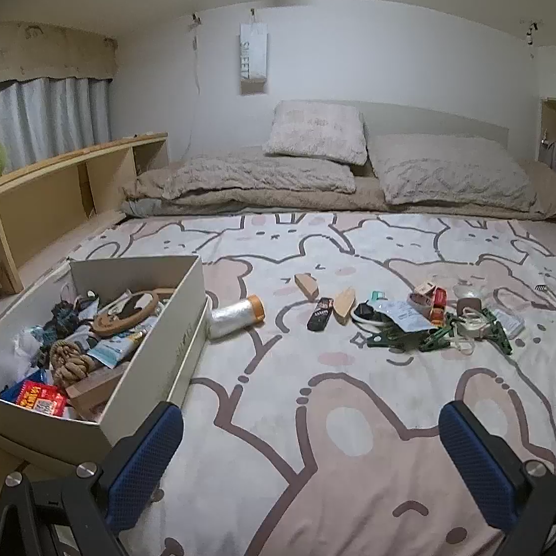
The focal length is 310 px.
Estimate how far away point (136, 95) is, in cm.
102.8
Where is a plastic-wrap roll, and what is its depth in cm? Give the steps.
Location: (246, 313)
Edge pixels: (208, 327), (263, 306)
Span in pixels = √((263 − 208)² + (327 − 306)²) = 59 px
Real span ≈ 8.8 cm
Depth = focal length × real span ÷ span in pixels = 310 × 8.8 ÷ 59 = 46.2 cm
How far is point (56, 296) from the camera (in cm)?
36.8
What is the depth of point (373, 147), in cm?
110.4
